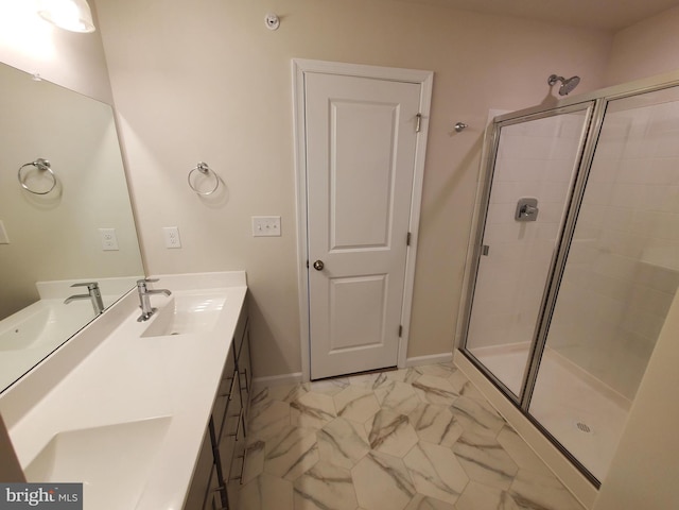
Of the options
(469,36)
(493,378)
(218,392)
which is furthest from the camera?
(493,378)

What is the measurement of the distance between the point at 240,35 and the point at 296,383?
7.07 feet

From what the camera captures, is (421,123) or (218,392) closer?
(218,392)

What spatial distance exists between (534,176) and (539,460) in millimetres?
1765

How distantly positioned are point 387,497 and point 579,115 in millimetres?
2286

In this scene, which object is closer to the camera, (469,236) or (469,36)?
(469,36)

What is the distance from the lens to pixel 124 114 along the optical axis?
1.41m

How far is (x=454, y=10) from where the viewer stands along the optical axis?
1.57 meters

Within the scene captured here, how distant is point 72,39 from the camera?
1.16 meters

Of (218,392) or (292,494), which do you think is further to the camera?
(292,494)

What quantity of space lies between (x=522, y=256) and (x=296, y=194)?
1776 mm

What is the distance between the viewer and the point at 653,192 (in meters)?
1.73

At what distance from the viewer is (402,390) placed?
2002 millimetres

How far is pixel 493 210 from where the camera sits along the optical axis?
1973mm

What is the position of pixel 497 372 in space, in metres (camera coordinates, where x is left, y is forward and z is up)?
(-1.17, 2.06, -0.87)

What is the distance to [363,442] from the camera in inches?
63.6

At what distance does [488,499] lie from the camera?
134 cm

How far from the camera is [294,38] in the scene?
1.46 metres

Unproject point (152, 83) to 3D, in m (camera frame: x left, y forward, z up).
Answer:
(0.94, 1.39, 0.86)

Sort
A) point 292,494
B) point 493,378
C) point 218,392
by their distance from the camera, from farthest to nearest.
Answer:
1. point 493,378
2. point 292,494
3. point 218,392

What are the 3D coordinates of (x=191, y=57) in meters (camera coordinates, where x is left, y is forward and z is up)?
(0.74, 1.39, 0.98)

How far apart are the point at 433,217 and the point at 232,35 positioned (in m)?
1.54

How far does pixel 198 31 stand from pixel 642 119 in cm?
263
